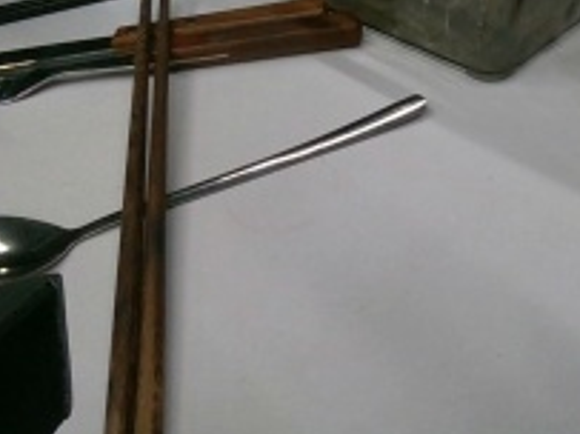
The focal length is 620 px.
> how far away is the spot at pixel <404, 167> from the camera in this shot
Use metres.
Around 0.213 metres.
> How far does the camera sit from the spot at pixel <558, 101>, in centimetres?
22.6 centimetres from the camera.
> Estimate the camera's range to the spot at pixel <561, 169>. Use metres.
Estimated at 0.202 metres.
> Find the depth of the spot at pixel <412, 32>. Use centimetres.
Maybe 25.4 centimetres.
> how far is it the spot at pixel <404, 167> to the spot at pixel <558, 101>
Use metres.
About 0.065 metres.
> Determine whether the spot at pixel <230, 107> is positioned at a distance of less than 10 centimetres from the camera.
no
